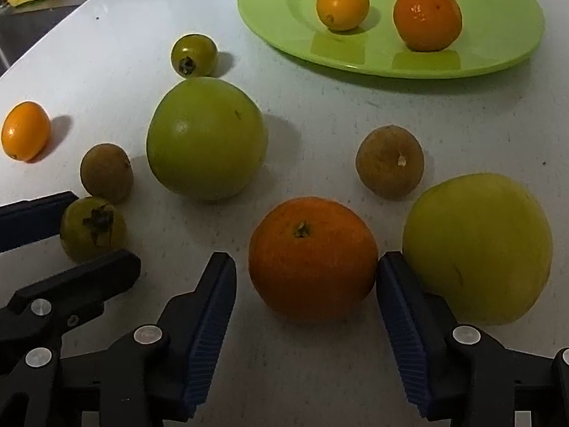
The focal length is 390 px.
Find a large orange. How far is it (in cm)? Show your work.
Position in the image: (312, 253)
Endpoints: (249, 249), (375, 269)
Span in pixels = √((375 - 249)² + (269 - 249)²) = 128 px
True span ≈ 3.8 cm
Distance = focal length × true span / span in pixels = 390 × 3.8 / 128 = 11.6 cm
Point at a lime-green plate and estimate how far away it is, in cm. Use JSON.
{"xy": [503, 19], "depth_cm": 22.9}
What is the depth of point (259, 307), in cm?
13.1
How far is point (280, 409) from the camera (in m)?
0.107
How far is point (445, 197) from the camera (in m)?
0.110
